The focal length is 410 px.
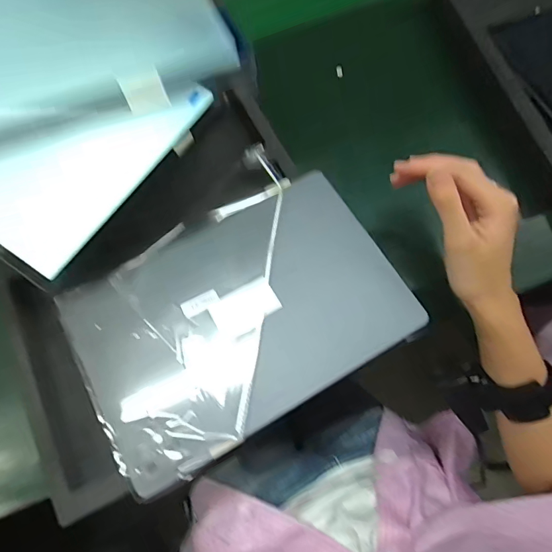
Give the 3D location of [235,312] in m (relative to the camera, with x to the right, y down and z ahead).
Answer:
(-0.032, 0.029, 0.333)

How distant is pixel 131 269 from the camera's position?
0.348 metres

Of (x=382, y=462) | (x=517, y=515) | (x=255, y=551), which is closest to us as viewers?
(x=517, y=515)

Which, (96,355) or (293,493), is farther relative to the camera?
(293,493)

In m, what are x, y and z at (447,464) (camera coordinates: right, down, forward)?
(0.195, 0.214, 0.472)

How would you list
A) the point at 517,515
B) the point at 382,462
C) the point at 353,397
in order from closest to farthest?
the point at 517,515
the point at 382,462
the point at 353,397

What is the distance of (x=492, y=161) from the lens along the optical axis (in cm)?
46.0

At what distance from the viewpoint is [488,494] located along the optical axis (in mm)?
564

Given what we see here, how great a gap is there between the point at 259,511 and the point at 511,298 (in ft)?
1.062

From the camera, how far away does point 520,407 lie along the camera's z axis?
35.5cm

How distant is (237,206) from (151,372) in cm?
16.1

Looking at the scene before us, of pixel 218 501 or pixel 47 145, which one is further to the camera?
pixel 218 501

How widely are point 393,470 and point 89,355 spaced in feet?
1.078

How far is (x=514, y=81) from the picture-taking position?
1.429 ft

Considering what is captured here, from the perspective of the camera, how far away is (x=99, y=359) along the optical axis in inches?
12.72

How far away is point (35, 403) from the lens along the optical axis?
323 mm

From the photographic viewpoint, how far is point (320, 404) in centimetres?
55.7

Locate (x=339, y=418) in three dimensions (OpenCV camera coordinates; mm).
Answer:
(84, 190, 552)

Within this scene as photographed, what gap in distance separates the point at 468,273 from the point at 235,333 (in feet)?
0.596

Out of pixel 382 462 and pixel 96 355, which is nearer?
pixel 96 355

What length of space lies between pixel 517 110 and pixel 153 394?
44.4cm

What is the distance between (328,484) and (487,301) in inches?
10.21

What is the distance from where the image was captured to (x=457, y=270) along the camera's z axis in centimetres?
31.0
